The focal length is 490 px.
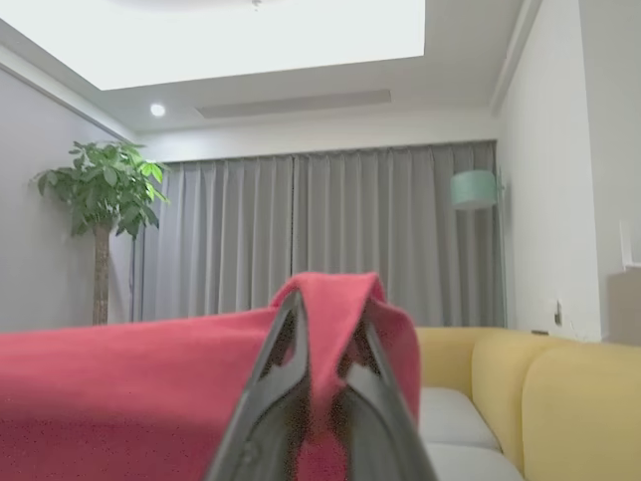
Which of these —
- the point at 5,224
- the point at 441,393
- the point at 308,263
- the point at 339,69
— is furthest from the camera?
the point at 308,263

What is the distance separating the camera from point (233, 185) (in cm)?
402.9

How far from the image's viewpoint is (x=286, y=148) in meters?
3.944

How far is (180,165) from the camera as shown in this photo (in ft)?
13.585

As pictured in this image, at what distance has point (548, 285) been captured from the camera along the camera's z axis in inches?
90.23

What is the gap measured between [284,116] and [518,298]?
2234mm

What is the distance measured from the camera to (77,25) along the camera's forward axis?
115.85 inches

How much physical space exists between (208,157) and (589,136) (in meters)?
2.983

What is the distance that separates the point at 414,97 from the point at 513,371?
2559 millimetres

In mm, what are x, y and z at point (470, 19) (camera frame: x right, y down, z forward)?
(813, -1200, 2724)

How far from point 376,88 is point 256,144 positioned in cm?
107.2

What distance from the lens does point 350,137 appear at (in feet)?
12.659

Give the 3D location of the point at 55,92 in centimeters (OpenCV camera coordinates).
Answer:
(-173.6, -97.0, 322.6)

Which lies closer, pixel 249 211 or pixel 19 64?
pixel 19 64

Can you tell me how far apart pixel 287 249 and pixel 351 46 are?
60.92 inches

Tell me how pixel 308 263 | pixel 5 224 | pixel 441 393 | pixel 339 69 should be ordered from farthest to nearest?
pixel 308 263
pixel 339 69
pixel 5 224
pixel 441 393

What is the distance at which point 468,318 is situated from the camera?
3.553 meters

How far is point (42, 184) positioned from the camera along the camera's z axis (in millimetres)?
3103

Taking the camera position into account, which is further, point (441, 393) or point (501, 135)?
point (501, 135)

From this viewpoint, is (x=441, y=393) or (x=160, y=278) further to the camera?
(x=160, y=278)

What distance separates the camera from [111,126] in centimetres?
393.0

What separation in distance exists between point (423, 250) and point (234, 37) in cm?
195.1

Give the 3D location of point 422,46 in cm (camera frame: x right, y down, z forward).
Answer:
(61.6, -117.1, 302.9)
